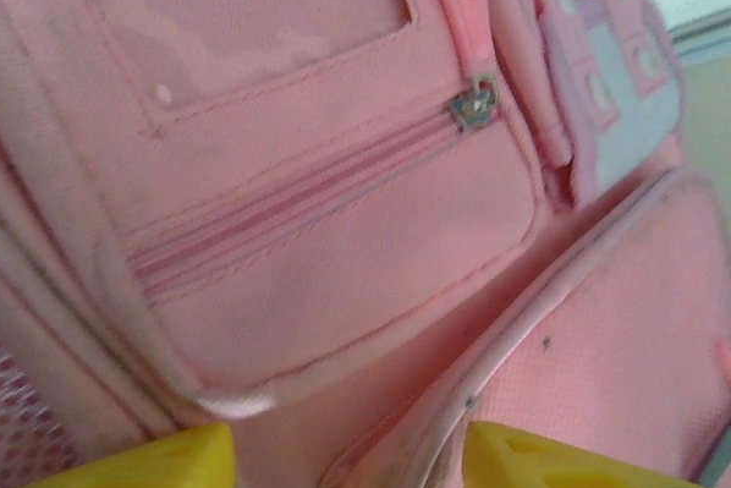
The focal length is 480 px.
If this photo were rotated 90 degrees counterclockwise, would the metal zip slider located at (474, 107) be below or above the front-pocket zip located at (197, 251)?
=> above
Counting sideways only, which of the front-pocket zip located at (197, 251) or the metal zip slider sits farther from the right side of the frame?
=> the front-pocket zip
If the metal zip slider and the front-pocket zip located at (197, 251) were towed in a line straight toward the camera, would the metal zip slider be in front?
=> no
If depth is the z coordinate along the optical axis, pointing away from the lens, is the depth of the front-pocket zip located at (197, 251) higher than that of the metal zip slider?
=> no
